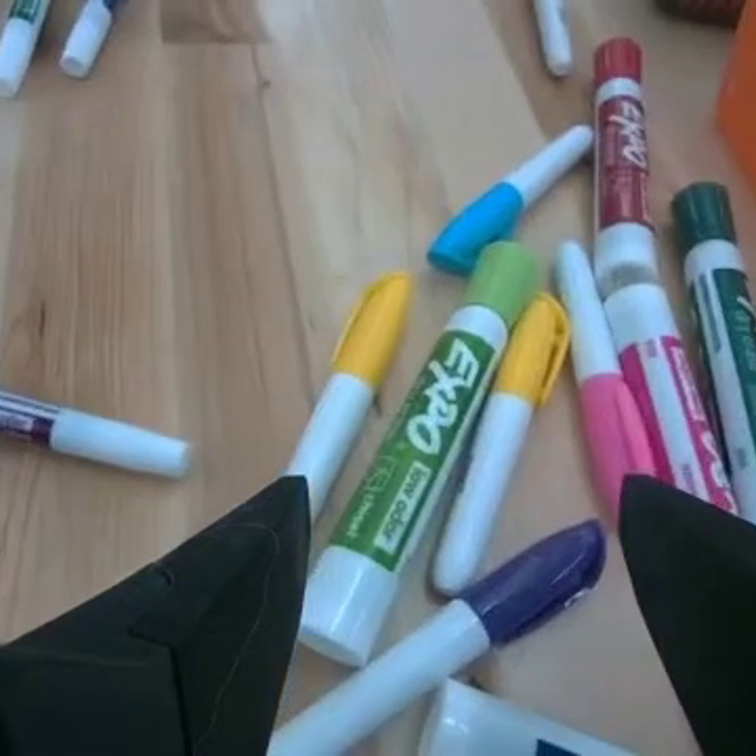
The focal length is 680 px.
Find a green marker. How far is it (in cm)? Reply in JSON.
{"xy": [389, 511], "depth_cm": 14.5}
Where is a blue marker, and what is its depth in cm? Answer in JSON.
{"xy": [484, 223], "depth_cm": 20.3}
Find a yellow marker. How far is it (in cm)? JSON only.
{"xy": [370, 337], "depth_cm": 17.6}
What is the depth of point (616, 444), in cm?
16.8
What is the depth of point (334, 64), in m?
0.252
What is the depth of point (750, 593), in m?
0.072
